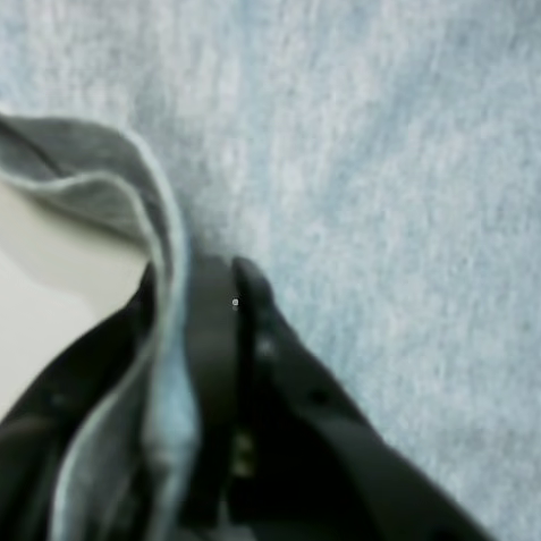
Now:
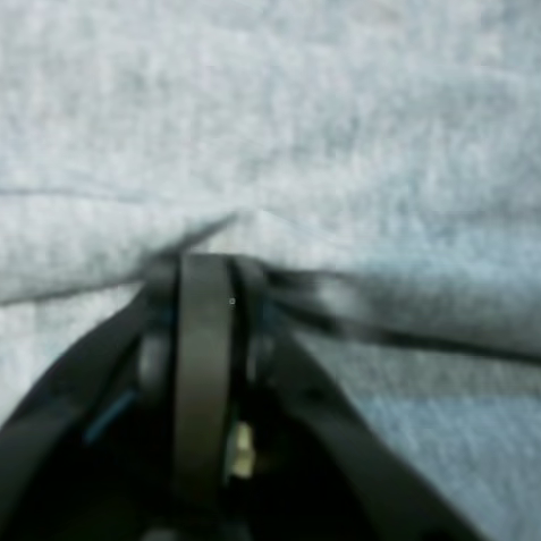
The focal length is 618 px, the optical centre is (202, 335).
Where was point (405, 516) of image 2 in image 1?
on the gripper
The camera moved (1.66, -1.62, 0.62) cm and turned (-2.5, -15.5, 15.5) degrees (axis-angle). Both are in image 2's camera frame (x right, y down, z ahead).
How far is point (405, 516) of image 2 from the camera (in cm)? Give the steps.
Match in image 1: it moves with the camera, so can't triangulate
Estimated depth ~ 6.8 cm
